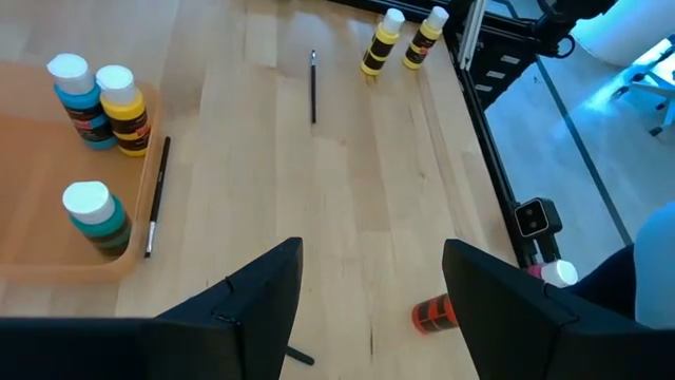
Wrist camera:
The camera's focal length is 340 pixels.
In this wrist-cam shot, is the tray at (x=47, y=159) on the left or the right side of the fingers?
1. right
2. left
2.
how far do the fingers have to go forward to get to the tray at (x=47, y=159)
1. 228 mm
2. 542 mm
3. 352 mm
1.
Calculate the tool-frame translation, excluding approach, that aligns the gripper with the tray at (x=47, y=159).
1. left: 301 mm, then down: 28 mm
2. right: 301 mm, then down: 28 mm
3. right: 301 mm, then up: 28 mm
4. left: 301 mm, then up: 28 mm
1.
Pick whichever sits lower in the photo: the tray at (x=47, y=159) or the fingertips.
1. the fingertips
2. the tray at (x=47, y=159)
1.
